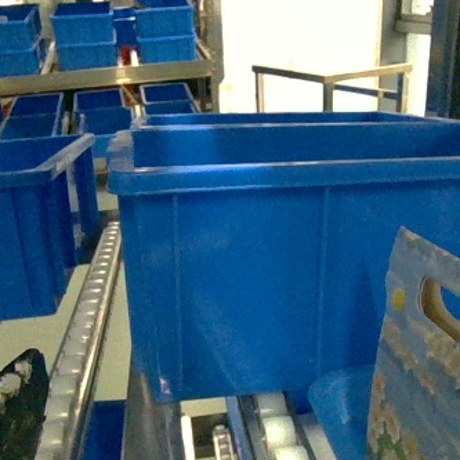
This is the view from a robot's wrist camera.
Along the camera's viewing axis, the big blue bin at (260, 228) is 0.368 meters out.
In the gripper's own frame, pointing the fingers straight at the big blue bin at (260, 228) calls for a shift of 0.014 meters right and 0.111 meters down.
